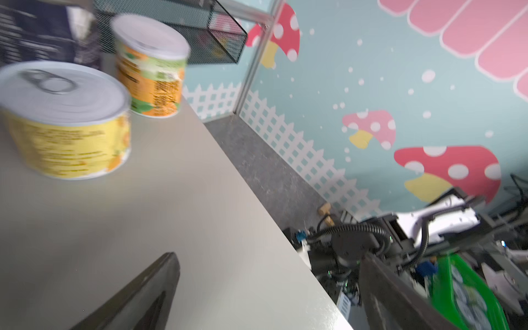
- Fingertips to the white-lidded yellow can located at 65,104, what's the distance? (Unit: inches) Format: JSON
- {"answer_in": 7.1}
